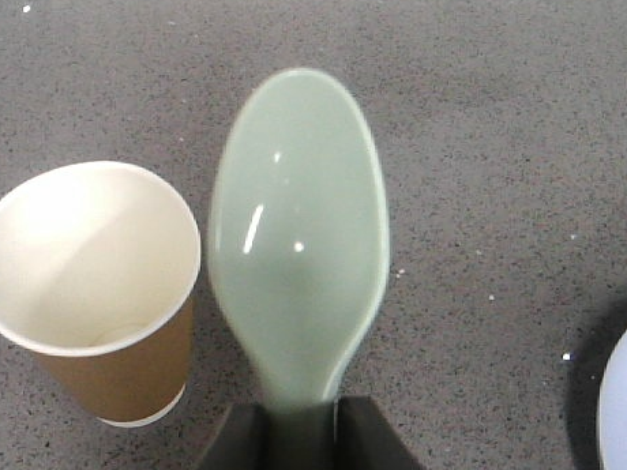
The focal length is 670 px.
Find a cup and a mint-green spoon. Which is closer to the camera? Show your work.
Cup: at (83, 269), depth ≈ 31.6 cm
Mint-green spoon: at (299, 217), depth ≈ 12.5 cm
Compare the depths: 12.5 < 31.6
Closer: mint-green spoon
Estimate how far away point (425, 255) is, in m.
0.424
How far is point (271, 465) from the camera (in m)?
0.111
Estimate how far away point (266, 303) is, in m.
0.123
